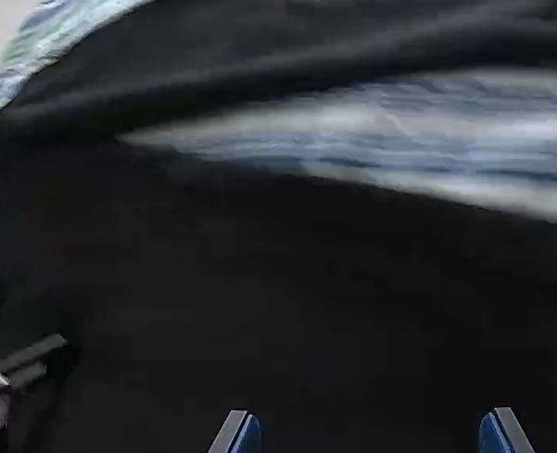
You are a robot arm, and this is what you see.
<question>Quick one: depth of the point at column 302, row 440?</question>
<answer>17.4 cm.</answer>
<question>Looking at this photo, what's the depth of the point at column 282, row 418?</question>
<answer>18.4 cm.</answer>
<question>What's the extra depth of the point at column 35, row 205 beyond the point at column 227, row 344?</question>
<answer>18.4 cm.</answer>
